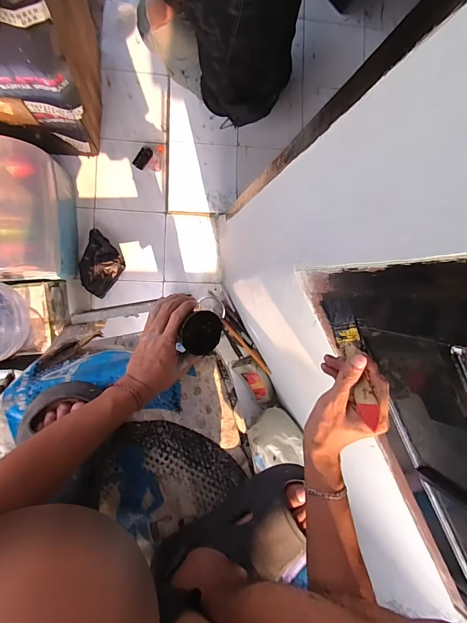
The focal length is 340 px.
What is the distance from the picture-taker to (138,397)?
45.0cm

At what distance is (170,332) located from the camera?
441mm

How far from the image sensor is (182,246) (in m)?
1.464

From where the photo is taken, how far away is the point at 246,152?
1.461m

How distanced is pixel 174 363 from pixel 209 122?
4.213 ft

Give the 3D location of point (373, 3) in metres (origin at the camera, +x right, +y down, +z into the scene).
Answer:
(0.615, -1.358, 1.446)

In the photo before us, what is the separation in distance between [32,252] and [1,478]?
0.929m

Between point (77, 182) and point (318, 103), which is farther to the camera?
point (318, 103)

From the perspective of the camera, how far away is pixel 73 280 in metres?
1.356

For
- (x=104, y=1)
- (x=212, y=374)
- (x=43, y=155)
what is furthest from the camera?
(x=104, y=1)

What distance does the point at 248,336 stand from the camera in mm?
1463

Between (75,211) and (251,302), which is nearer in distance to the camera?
(251,302)

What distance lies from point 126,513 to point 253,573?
194mm

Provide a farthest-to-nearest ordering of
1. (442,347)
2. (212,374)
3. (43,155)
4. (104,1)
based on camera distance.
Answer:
(104,1), (43,155), (212,374), (442,347)

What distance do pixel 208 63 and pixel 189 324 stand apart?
104.3 cm

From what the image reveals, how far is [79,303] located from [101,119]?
770 millimetres

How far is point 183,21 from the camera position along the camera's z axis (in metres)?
1.002

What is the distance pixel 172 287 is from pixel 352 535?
3.886 feet

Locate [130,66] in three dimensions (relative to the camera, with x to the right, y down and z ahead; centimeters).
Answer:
(-43.0, -102.5, 132.6)

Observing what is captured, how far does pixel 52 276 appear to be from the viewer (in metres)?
1.141

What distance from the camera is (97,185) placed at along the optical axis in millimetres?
1365

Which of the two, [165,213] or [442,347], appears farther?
[165,213]

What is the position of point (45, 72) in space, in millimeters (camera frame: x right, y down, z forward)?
(-458, -582, 759)
